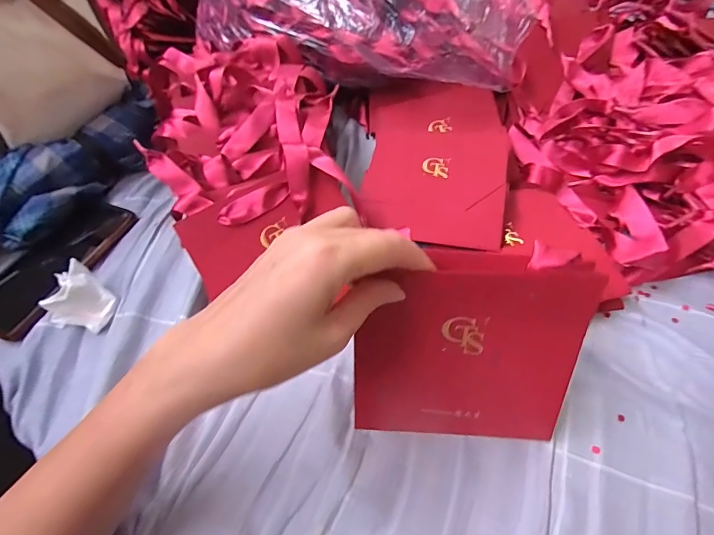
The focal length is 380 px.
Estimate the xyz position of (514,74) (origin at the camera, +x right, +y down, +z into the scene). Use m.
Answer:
(0.188, -0.230, 0.449)

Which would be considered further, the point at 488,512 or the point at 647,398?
the point at 647,398

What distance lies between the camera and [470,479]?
0.842ft

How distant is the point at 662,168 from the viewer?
39.1 cm

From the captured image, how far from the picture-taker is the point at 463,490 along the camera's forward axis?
0.25 meters

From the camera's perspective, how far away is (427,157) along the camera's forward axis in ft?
1.33

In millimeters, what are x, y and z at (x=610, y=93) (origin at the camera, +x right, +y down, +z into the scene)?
(294, -202, 437)

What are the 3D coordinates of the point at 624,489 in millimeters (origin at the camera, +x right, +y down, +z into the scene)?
(178, 148, 250)

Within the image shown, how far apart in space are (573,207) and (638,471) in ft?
0.80

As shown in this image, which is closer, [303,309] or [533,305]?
[303,309]

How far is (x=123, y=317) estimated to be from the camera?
0.34m

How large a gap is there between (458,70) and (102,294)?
18.10 inches

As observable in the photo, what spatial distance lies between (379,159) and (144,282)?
270 millimetres

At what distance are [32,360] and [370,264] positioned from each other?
0.33 m

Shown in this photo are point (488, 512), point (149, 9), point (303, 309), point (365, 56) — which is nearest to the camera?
point (303, 309)

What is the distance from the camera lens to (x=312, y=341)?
17.4 cm

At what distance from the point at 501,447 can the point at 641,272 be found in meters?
0.20

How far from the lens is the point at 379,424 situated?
27.4 centimetres

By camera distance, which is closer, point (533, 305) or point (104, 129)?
point (533, 305)

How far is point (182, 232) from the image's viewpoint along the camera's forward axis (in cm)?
31.0

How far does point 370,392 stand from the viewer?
10.51 inches

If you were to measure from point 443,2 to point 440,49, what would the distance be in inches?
2.02

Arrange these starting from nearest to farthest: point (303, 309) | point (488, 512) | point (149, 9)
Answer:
point (303, 309), point (488, 512), point (149, 9)
